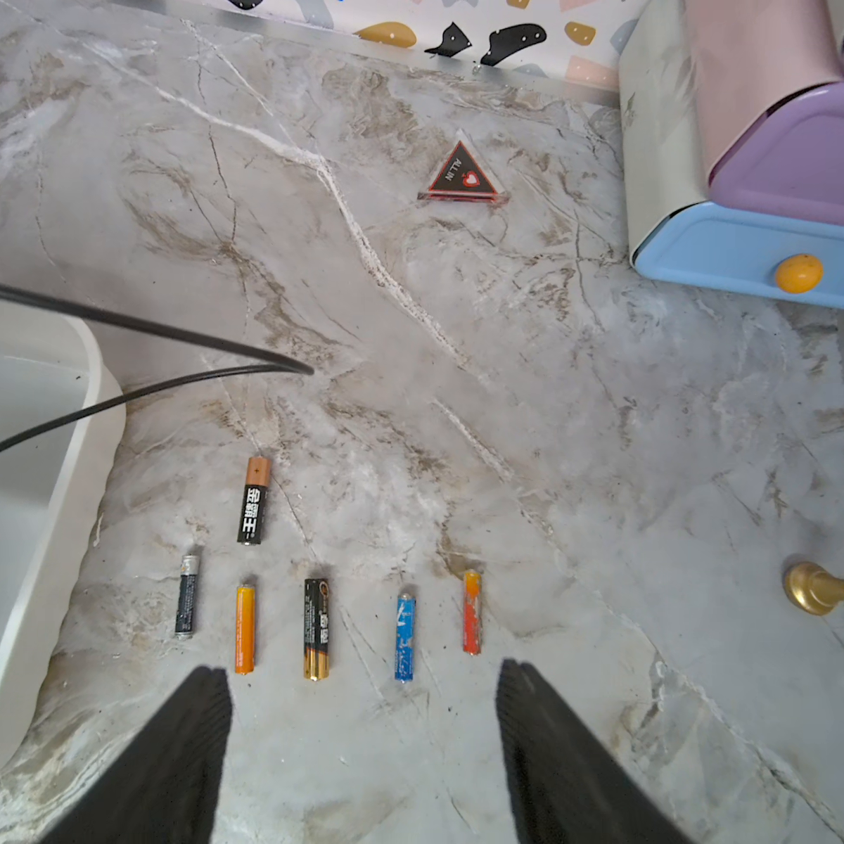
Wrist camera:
the black-and-copper battery seen at <316, 587> lateral offset relative to the gripper (centimetres; positive means right) = -3
approach-axis distance from the fingertips to the blue battery seen at <406, 613> (centimetres) = 13
end effector lateral offset to the blue battery seen at <406, 613> (centimetres; count right as positive) = +2
the orange battery seen at <246, 590> left/right of gripper = left
